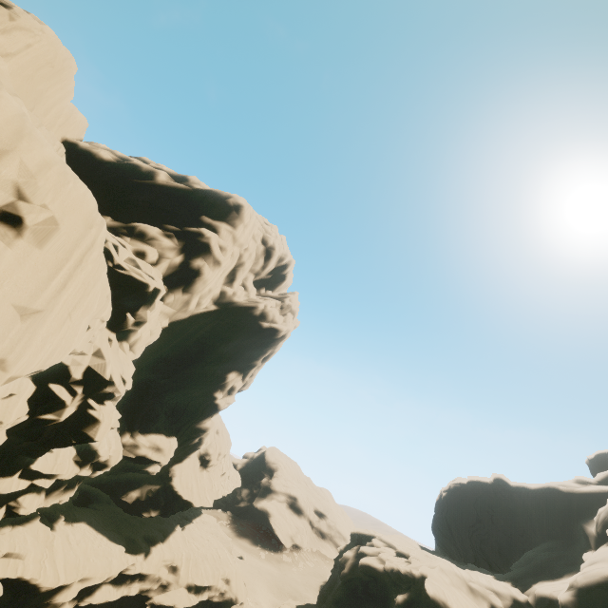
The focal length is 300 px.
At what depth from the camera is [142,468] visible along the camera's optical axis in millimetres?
34688

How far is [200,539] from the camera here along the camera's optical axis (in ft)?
150

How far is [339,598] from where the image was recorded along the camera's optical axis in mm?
33719

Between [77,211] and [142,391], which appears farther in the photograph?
[142,391]

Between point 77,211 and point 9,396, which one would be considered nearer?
point 77,211

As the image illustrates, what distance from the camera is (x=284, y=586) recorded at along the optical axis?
60469 mm

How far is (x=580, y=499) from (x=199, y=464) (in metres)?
49.0

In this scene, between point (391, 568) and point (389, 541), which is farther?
point (389, 541)

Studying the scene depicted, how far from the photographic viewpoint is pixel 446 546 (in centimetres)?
4834

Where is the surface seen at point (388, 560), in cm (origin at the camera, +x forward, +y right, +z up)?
(3241, 896, -2739)

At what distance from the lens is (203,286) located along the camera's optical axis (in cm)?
2781

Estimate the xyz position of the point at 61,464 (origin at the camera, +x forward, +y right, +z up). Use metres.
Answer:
(21.05, -16.80, -11.08)

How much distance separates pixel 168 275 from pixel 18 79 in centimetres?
1345

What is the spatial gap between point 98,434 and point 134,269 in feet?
31.1

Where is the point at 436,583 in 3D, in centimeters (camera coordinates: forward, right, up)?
(2491, 1086, -2292)

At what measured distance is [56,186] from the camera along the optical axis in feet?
35.7

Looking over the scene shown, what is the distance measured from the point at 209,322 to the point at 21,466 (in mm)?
17830

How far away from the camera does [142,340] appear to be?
22.4 m

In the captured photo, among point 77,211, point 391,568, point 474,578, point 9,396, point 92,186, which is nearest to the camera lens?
point 77,211

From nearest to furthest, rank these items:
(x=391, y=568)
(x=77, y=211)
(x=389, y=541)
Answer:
(x=77, y=211)
(x=391, y=568)
(x=389, y=541)

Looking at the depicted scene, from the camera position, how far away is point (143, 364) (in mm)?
31219

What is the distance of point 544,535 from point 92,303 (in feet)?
178

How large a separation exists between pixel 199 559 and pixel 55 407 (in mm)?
37345
